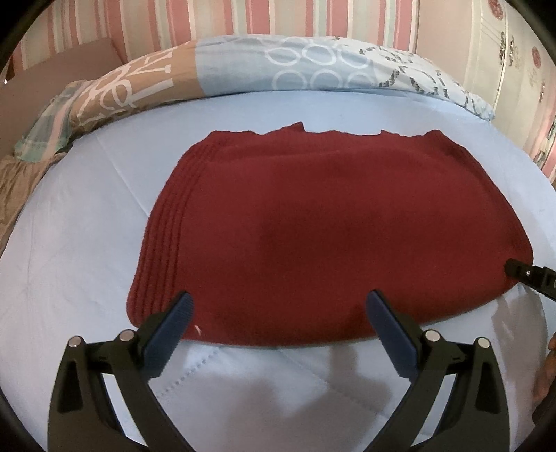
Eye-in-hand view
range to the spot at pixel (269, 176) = 0.191 m
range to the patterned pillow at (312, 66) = 0.439 m
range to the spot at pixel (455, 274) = 0.119 m
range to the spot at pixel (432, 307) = 0.113 m
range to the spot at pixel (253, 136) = 0.265 m
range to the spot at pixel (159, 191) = 0.236 m
